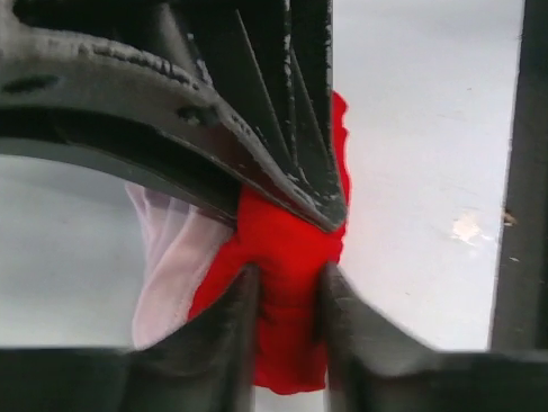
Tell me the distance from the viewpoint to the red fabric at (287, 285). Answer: 5.3 in.
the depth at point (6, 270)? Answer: 7.5 in.
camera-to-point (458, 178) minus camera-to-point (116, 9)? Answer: 4.7 in.
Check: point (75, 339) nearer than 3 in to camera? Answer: No.
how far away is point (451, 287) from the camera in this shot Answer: 7.1 in.
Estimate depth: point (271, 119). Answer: 4.7 in.
